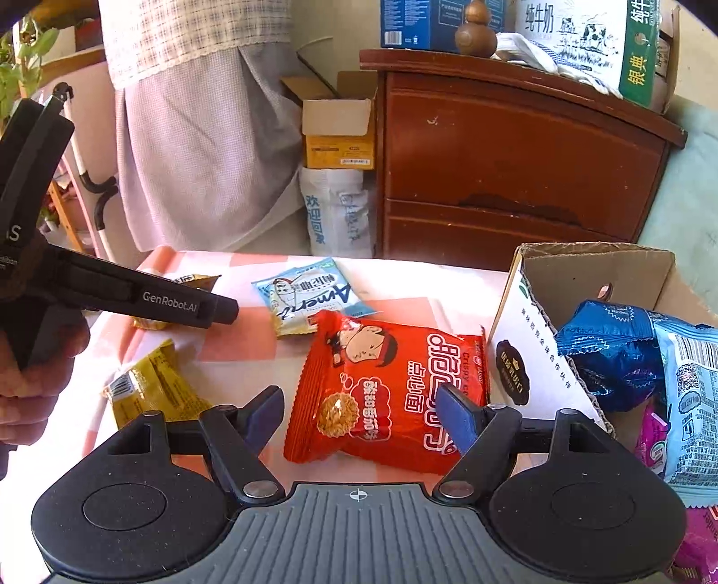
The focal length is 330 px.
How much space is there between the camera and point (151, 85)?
378 mm

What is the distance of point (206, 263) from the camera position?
0.293 meters

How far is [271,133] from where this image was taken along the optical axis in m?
0.524

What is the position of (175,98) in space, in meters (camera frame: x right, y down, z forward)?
(-0.300, -0.345, 0.404)

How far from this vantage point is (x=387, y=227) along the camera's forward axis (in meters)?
0.513

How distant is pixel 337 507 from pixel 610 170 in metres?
0.531

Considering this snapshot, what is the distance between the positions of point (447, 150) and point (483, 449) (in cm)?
42.8

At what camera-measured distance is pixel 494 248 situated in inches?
19.40

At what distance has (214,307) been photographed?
16.0 cm

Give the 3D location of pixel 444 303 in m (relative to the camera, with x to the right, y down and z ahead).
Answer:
(0.065, -0.006, 0.252)

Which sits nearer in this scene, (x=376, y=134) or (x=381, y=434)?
(x=381, y=434)

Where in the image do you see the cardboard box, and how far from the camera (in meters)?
(597, 269), 0.179 meters

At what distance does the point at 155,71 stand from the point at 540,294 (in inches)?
23.89

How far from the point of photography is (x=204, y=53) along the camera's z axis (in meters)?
0.371

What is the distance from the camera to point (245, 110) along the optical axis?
0.452 metres

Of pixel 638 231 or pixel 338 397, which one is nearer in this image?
pixel 338 397

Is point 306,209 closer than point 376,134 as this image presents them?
No

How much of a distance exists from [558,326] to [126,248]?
83.9cm
